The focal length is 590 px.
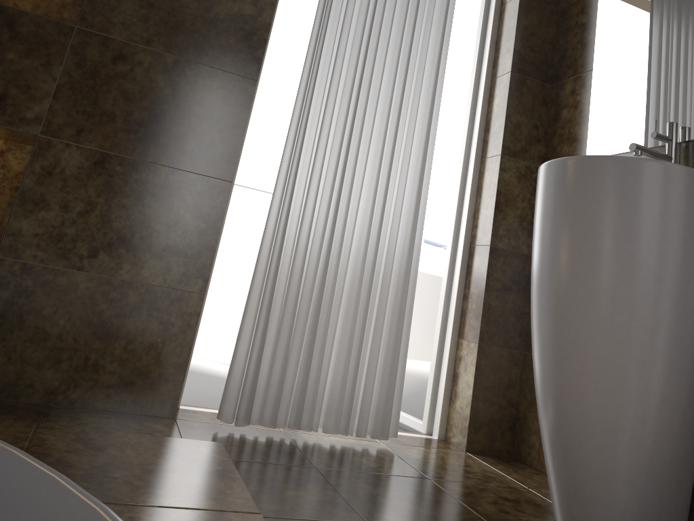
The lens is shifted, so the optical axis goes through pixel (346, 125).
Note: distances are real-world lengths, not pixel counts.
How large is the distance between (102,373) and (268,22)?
1.21 m

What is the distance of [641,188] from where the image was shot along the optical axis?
1448mm

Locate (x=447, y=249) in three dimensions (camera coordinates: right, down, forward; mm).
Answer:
(411, 504, 2390)

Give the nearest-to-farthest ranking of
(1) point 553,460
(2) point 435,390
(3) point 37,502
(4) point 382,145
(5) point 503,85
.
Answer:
(3) point 37,502, (1) point 553,460, (4) point 382,145, (2) point 435,390, (5) point 503,85

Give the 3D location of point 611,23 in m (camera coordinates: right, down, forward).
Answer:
(1.00, -0.39, 2.21)

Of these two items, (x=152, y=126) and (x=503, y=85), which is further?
(x=503, y=85)

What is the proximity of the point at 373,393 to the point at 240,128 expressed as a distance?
38.5 inches

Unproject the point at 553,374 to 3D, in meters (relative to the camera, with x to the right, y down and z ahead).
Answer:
(0.52, 0.62, 1.46)

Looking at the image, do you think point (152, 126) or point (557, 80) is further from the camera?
point (557, 80)

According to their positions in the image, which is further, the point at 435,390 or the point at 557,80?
the point at 557,80

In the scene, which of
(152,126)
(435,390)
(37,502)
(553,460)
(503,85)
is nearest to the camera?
(37,502)

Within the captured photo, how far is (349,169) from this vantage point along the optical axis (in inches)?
79.3

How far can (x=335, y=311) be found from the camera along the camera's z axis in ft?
6.26

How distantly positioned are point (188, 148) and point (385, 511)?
3.73 feet

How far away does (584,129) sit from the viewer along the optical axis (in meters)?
2.20

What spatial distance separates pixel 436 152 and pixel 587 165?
1.18 meters

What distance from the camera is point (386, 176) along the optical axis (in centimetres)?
206

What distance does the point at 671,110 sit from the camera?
1.84 metres

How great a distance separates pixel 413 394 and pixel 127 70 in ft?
5.38

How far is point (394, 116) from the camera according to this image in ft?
6.96

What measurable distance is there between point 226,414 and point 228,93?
98cm

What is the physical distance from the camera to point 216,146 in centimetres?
191

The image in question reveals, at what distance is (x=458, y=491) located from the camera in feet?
5.09
